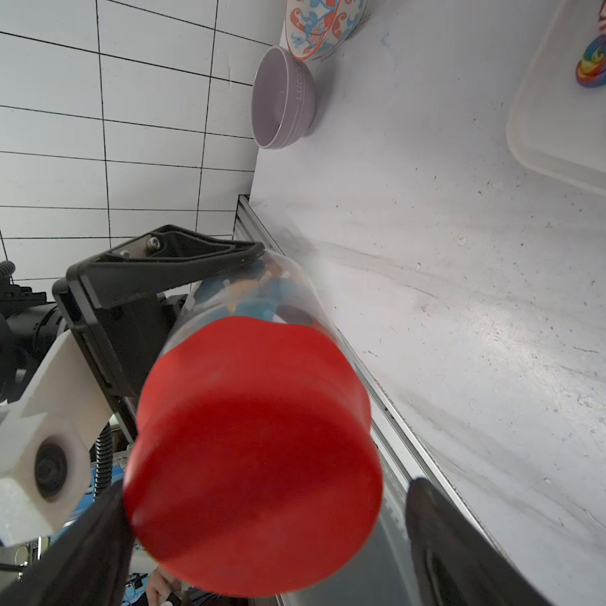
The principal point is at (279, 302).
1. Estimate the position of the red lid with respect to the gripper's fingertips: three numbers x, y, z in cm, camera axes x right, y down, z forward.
[-0.5, -1.0, -1.7]
